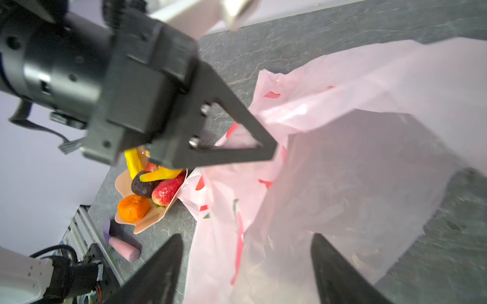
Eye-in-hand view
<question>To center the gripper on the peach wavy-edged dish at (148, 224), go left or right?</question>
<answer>left</answer>
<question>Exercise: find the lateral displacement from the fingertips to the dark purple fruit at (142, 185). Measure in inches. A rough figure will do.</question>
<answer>left: 8</answer>
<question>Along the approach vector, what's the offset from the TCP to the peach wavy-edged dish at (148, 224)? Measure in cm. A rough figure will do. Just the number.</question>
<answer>18</answer>
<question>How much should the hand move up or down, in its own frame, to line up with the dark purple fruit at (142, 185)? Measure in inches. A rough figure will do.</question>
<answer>down: 5</answer>
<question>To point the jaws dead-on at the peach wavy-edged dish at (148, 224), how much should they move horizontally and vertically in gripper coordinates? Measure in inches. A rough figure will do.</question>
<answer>left: 8; down: 8</answer>
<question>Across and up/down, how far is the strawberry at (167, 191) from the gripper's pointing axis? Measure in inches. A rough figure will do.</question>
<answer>left: 6; down: 5</answer>
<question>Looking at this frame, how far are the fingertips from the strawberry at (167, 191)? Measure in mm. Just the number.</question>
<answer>287</answer>
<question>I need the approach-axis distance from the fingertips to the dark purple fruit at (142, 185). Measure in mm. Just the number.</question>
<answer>218</answer>
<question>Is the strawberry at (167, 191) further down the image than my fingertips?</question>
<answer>no</answer>
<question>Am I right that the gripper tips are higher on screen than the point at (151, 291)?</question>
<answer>yes</answer>
